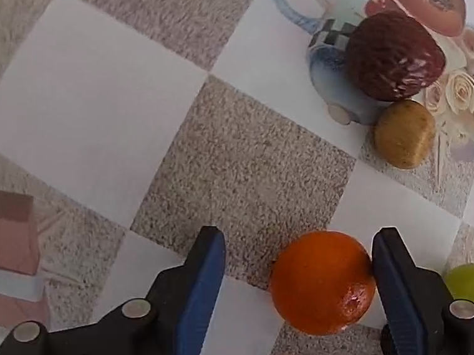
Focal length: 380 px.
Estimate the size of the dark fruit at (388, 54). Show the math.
True size ~ 3.2 cm
Edge pixels: (363, 21), (416, 92)
Size in pixels = sqrt((416 - 363)**2 + (92 - 21)**2) = 89 px
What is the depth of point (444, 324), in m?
0.073
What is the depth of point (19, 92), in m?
0.105
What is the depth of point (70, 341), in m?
0.065
